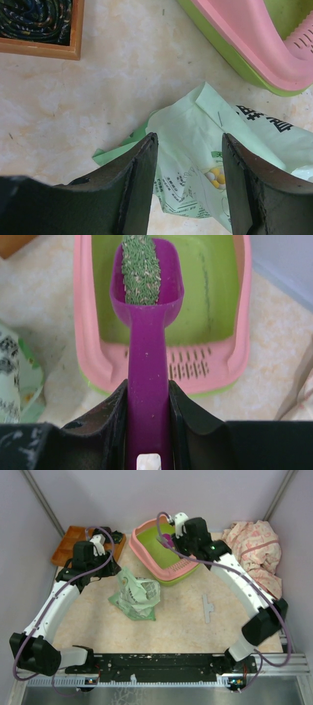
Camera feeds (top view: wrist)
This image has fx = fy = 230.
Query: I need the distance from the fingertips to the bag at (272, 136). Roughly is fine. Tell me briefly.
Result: Around 118 millimeters, I'd say.
